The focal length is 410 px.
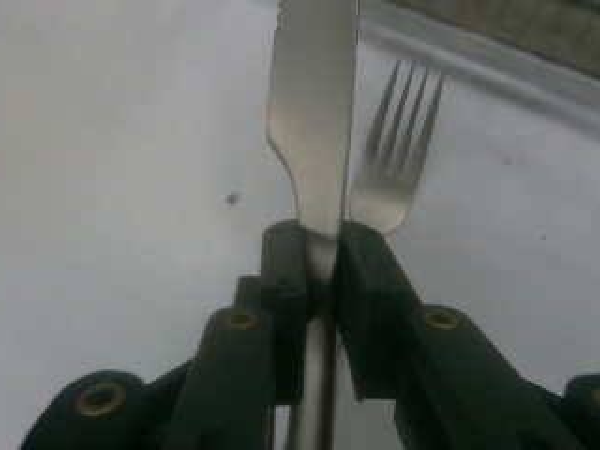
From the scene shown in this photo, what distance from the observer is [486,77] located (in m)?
0.170

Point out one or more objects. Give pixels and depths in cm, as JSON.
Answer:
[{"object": "blade", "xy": [312, 104], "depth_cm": 9.3}]

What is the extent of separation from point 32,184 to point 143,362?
9.8 cm

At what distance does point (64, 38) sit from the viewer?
198mm

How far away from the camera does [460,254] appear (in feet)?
0.513

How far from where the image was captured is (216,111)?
18.0 centimetres

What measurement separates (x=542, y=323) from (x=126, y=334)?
15.8 centimetres

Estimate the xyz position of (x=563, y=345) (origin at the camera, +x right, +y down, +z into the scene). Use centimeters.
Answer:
(9.2, 4.2, 14.6)

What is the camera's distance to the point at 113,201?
0.176 metres

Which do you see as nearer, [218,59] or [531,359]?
[531,359]

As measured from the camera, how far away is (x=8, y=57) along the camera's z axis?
0.654 ft

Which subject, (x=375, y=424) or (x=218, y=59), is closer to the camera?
(x=375, y=424)

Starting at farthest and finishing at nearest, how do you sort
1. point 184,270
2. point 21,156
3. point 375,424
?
point 21,156 → point 184,270 → point 375,424

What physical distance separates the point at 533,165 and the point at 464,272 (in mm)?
50

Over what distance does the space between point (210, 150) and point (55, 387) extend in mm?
117

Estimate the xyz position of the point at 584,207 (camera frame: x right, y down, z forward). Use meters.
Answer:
(0.106, -0.007, 0.155)

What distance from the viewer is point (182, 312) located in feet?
0.534

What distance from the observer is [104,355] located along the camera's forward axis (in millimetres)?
162
